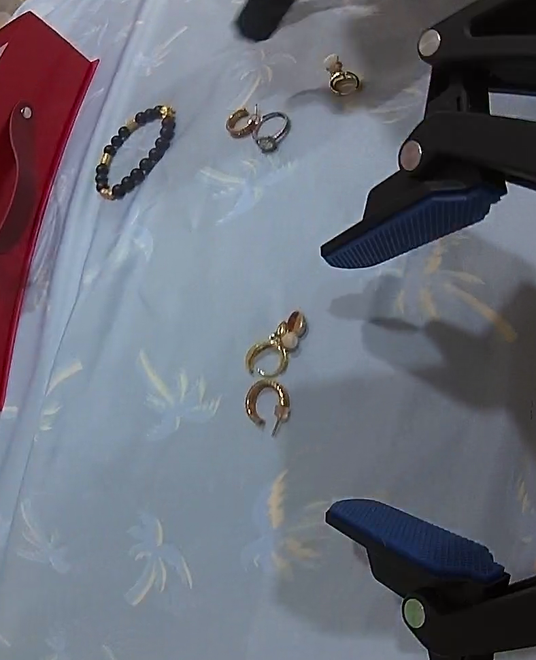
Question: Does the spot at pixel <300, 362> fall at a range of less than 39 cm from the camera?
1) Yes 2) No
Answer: 1

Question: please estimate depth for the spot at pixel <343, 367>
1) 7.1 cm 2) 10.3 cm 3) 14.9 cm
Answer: 3

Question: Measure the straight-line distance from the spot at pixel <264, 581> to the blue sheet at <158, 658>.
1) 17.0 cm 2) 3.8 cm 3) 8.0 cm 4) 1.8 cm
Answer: 3

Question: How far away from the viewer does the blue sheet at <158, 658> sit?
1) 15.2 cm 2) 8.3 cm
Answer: 1

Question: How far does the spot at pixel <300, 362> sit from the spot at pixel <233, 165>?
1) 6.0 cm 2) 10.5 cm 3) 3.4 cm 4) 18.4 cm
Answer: 2

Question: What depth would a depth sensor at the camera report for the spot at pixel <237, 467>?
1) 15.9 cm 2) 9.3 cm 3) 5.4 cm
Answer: 1

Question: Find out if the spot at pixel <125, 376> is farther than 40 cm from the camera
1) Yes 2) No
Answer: 2

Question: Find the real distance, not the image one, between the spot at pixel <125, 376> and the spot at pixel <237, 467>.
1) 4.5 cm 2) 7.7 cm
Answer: 2

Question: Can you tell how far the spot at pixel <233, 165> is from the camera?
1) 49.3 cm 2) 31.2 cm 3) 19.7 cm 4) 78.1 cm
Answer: 3

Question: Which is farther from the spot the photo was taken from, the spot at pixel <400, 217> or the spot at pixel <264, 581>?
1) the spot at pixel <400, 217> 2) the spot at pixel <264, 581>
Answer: 2

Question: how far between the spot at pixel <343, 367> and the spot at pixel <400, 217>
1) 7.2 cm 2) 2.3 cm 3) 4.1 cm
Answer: 1

